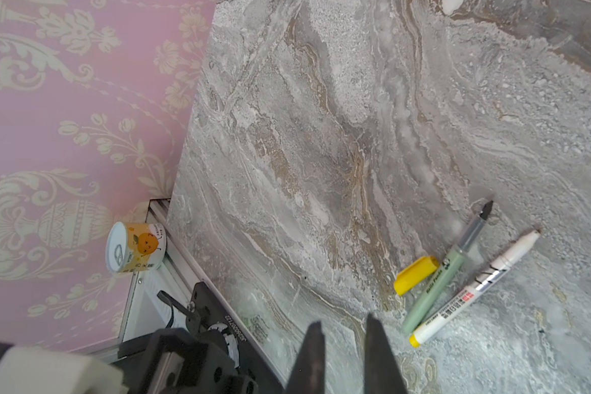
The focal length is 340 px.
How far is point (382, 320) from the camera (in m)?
0.30
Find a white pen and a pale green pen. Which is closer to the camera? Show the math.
White pen: at (501, 264), depth: about 23.2 cm
Pale green pen: at (441, 279), depth: about 25.6 cm
Depths: 23.2 < 25.6
Answer: white pen
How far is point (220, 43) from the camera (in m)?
0.50
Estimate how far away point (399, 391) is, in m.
0.07
